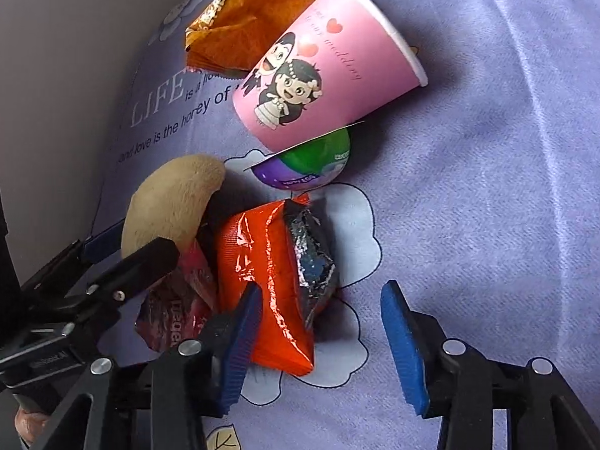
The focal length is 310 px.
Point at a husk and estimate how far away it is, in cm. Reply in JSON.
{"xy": [171, 205], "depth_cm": 15.6}
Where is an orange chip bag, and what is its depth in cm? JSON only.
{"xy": [256, 9], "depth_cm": 15.5}
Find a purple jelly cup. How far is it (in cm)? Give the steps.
Position in the image: (311, 165)
Edge pixels: (265, 184), (350, 150)
Apparent span = √((350 - 265)² + (184 - 150)²) = 92 px
Physical span ≈ 4.6 cm
Distance from the camera = focal length × physical span / apparent span = 310 × 4.6 / 92 = 15.5 cm
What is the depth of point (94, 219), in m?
0.315
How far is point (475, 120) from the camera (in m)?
0.141
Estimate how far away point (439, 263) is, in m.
0.139
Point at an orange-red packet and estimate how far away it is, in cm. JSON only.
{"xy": [271, 285], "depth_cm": 13.9}
